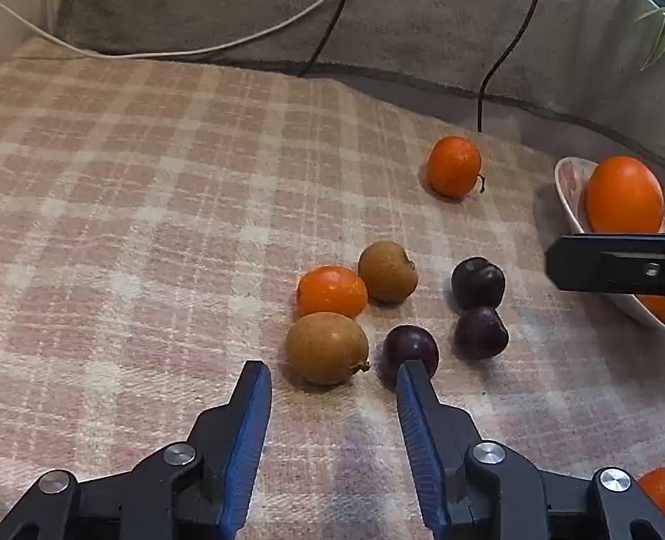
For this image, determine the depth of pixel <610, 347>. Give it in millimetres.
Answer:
Approximately 219 mm.
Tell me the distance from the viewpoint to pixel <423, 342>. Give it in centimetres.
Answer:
Approximately 16.2 cm.
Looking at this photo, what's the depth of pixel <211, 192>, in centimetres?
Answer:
Approximately 20.0 cm.
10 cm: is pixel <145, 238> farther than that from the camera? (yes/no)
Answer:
Yes.
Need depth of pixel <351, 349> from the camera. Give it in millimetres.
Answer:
Approximately 147 mm.
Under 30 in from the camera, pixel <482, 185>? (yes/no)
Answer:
Yes.
